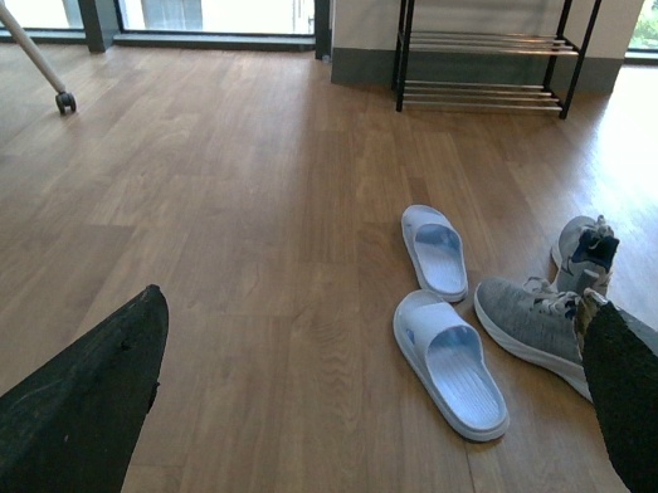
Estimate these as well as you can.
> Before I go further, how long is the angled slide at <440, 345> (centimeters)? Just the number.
21.6
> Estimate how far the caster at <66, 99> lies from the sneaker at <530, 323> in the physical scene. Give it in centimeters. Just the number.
130.0
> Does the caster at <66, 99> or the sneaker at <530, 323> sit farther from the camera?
caster
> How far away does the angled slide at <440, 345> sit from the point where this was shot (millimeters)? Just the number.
672
